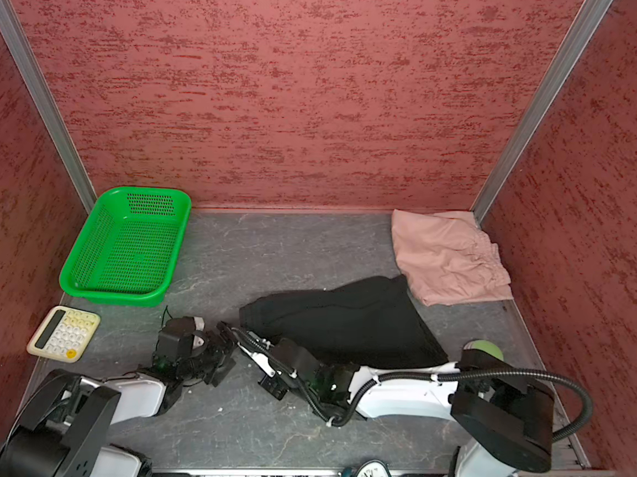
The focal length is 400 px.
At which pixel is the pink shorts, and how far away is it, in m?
(442, 256), 1.087 m
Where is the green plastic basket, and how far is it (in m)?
(128, 248), 1.136 m
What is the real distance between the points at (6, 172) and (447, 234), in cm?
111.0
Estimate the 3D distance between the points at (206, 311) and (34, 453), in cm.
59.0
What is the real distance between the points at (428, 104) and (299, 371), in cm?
74.1
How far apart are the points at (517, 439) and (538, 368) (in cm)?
66.2
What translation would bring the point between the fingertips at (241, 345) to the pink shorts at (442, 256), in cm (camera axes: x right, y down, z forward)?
53.5, -19.8, 18.2
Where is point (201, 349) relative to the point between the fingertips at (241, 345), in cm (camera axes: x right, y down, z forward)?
-7.4, -1.7, -9.7
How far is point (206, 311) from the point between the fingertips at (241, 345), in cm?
15.6
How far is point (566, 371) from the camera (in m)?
0.906
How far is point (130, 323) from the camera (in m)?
0.993
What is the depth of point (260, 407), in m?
0.863
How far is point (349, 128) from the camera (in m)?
1.036
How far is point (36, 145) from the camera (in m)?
0.968
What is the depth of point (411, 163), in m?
1.130
